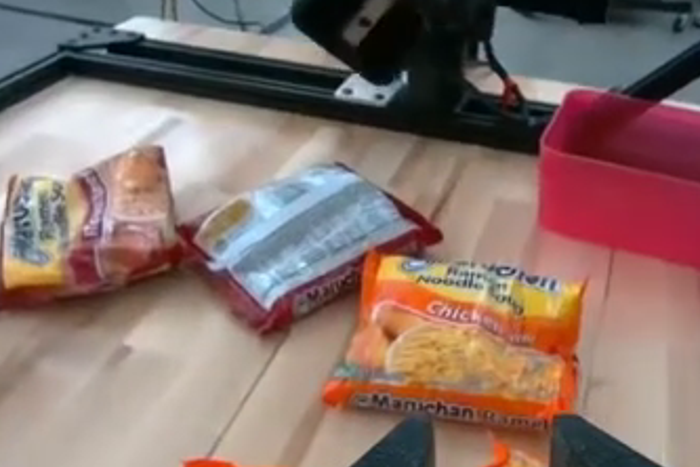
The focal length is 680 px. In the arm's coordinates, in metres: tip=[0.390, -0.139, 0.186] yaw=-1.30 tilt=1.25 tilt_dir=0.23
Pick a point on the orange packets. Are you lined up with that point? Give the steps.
Orange packets: at (465, 339)
Going straight down, the gripper lands: below the image
Gap right in the image ~ 0.025 m
Gap up in the image ~ 0.201 m
Image right, in the arm's axes = (cos(yaw), sin(yaw)) = (cos(-1.30), sin(-1.30)) = (0.267, -0.964)
Image up, in the arm's axes = (-sin(yaw), cos(yaw)) = (0.964, 0.267)
Move = gap right * image right + gap up * image up = 0.025 * (0.267, -0.964) + 0.201 * (0.964, 0.267) = (0.200, 0.030) m
New position = tip + move = (0.390, -0.139) + (0.200, 0.030) = (0.590, -0.109) m
Distance to move = sqrt(0.200**2 + 0.030**2) = 0.202 m
Lined up (within 0.02 m)? 0.202 >= 0.02, so no
